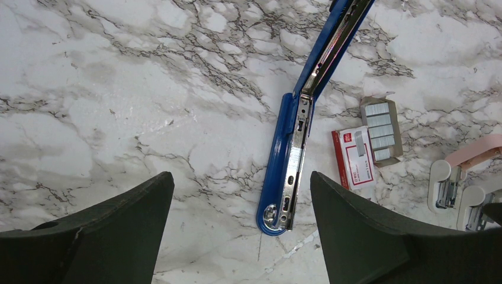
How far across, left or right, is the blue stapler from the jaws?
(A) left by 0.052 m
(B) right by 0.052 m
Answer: B
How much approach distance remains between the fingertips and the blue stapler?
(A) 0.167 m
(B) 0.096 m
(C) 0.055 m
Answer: B
